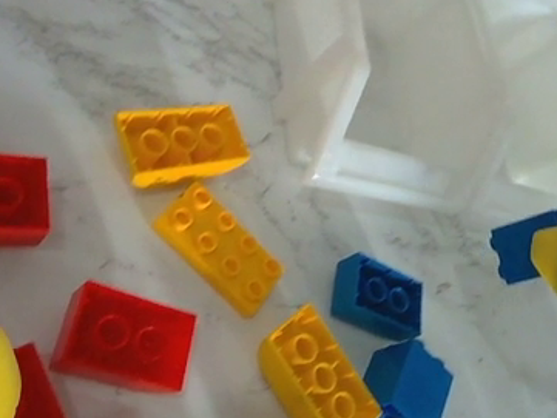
Q1. If this image were split down the middle into two tiles, which tile would lack the blue lego at x=405, y=377, right or left?
A1. left

Q2. Which direction, left or right, would the blue lego at x=405, y=377 travel in this view if relocated farther from the gripper on the same side?
A2. right

